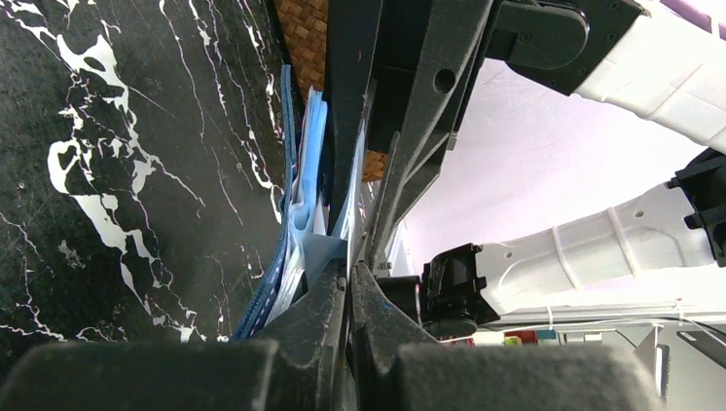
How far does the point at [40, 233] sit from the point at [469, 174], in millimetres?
It comes to 650 millimetres.
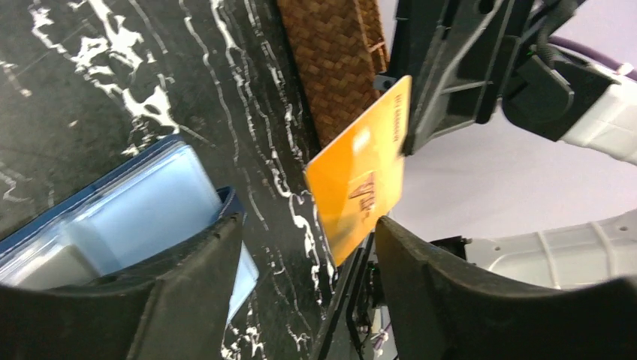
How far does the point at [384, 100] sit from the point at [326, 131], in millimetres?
It comes to 256 millimetres.
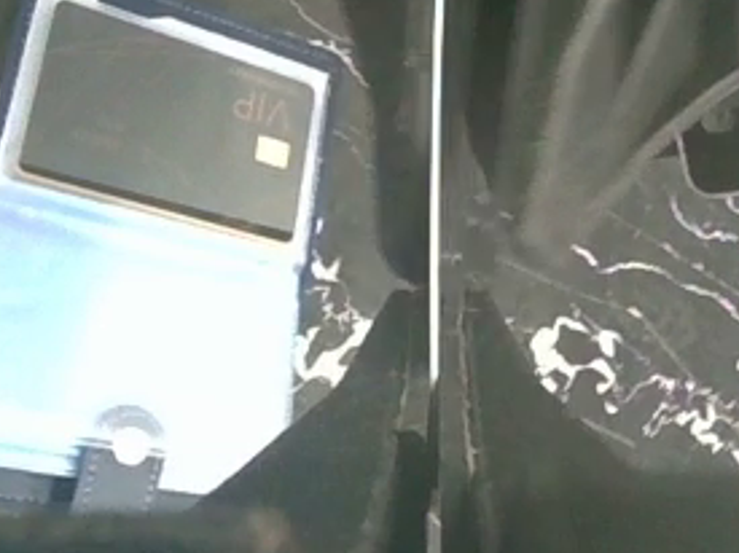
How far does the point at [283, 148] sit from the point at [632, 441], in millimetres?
It comes to 177 millimetres.
